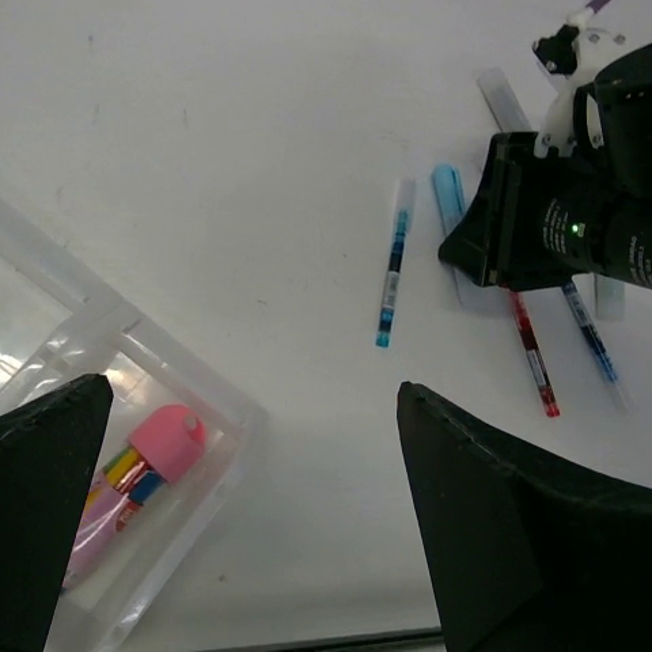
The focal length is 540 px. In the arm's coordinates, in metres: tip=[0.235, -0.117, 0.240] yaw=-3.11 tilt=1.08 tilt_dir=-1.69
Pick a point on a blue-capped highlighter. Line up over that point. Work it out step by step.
Blue-capped highlighter: at (478, 299)
Where the gripper would land: (178, 410)
Gap right in the picture ~ 0.245 m
Gap up in the picture ~ 0.094 m
Picture right, in the arm's axes = (cos(yaw), sin(yaw)) = (cos(-3.11), sin(-3.11)) = (-1.000, -0.032)
Picture up, in the arm's axes = (-sin(yaw), cos(yaw)) = (0.032, -1.000)
Move = gap right * picture right + gap up * picture up = 0.245 * (-1.000, -0.032) + 0.094 * (0.032, -1.000) = (-0.242, -0.102) m
New position = tip + move = (0.235, -0.117) + (-0.242, -0.102) = (-0.007, -0.219) m
Length of the move = sqrt((-0.242)**2 + (-0.102)**2) = 0.263 m
Lined up before moving (within 0.02 m)? 0.263 >= 0.02, so no
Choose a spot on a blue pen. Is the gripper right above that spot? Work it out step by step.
Blue pen: at (405, 197)
Where the gripper would land: (178, 410)
Gap right in the picture ~ 0.182 m
Gap up in the picture ~ 0.175 m
Picture right, in the arm's axes = (cos(yaw), sin(yaw)) = (cos(-3.11), sin(-3.11)) = (-1.000, -0.032)
Picture up, in the arm's axes = (-sin(yaw), cos(yaw)) = (0.032, -1.000)
Move = gap right * picture right + gap up * picture up = 0.182 * (-1.000, -0.032) + 0.175 * (0.032, -1.000) = (-0.176, -0.181) m
New position = tip + move = (0.235, -0.117) + (-0.176, -0.181) = (0.059, -0.298) m
Length of the move = sqrt((-0.176)**2 + (-0.181)**2) = 0.252 m
Lined up (within 0.02 m)? 0.252 >= 0.02, so no
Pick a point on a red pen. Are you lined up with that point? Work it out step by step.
Red pen: at (523, 322)
Where the gripper would land: (178, 410)
Gap right in the picture ~ 0.285 m
Gap up in the picture ~ 0.076 m
Picture right, in the arm's axes = (cos(yaw), sin(yaw)) = (cos(-3.11), sin(-3.11)) = (-1.000, -0.032)
Picture up, in the arm's axes = (-sin(yaw), cos(yaw)) = (0.032, -1.000)
Move = gap right * picture right + gap up * picture up = 0.285 * (-1.000, -0.032) + 0.076 * (0.032, -1.000) = (-0.283, -0.085) m
New position = tip + move = (0.235, -0.117) + (-0.283, -0.085) = (-0.048, -0.202) m
Length of the move = sqrt((-0.283)**2 + (-0.085)**2) = 0.295 m
Lined up (within 0.02 m)? 0.295 >= 0.02, so no
